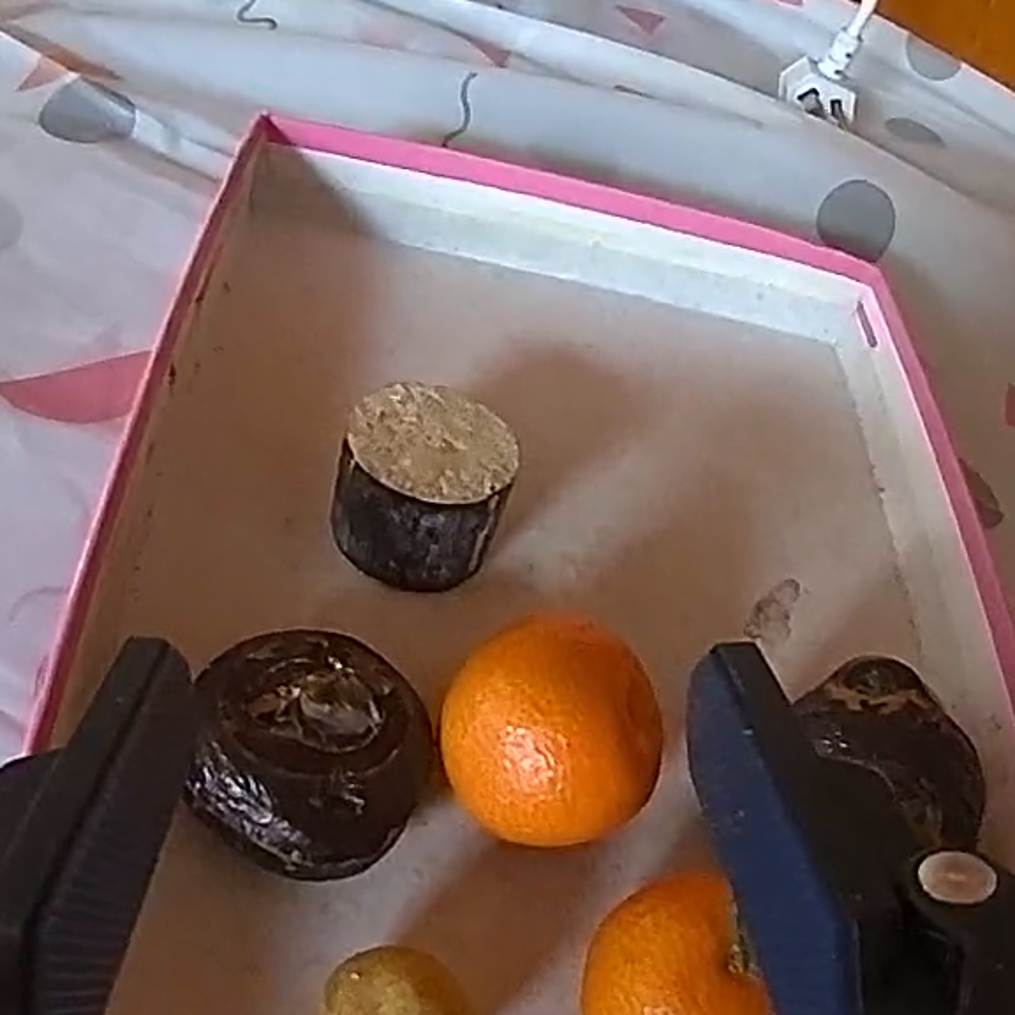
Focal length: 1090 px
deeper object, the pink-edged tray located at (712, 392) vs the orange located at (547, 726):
the pink-edged tray
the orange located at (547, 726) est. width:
1.4 inches
